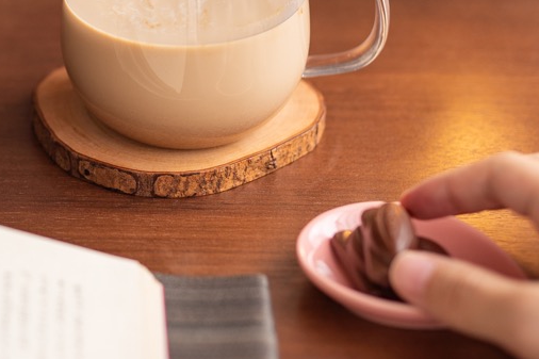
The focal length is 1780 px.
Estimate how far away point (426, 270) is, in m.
0.529
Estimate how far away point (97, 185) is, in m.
0.615
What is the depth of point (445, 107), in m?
0.657
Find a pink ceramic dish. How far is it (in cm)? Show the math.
Pixel: (386, 307)
Edges: (298, 261), (513, 261)
Apparent size = 513 - 298 = 215 px
Actual size: about 6.8 cm
Depth = focal length * actual size / apparent size = 1780 * 6.8 / 215 = 56.3 cm
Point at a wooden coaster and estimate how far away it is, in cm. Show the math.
Pixel: (168, 164)
Edges: (37, 139), (311, 149)
Apparent size = sqrt((311 - 37)^2 + (149 - 139)^2) = 274 px
Actual size: about 9.5 cm
Depth = focal length * actual size / apparent size = 1780 * 9.5 / 274 = 61.7 cm
